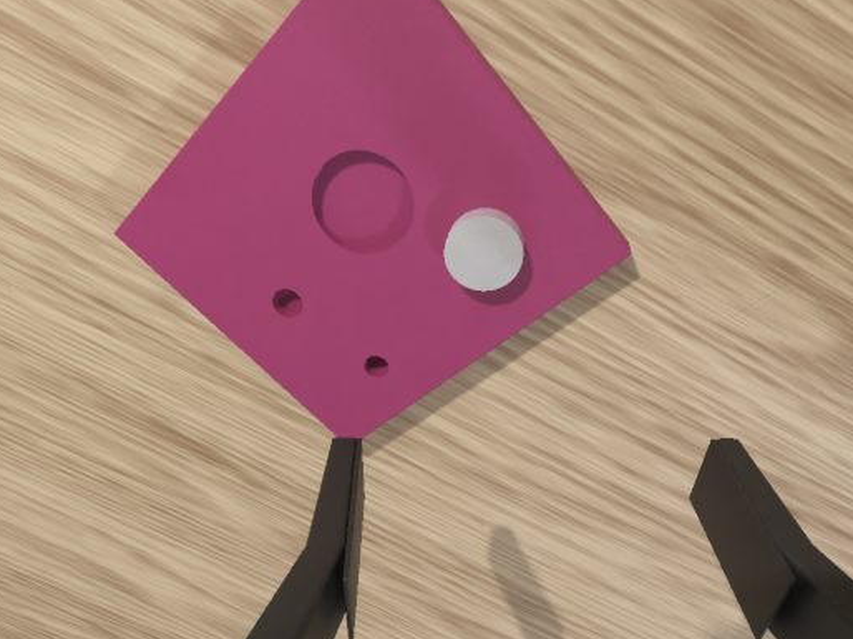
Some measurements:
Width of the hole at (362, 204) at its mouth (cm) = 3
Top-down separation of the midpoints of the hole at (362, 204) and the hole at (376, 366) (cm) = 5
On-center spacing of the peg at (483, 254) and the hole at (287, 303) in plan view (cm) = 6
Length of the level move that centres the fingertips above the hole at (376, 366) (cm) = 5
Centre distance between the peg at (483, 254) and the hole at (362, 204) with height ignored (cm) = 4
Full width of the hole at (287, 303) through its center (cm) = 1
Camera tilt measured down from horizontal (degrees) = 61
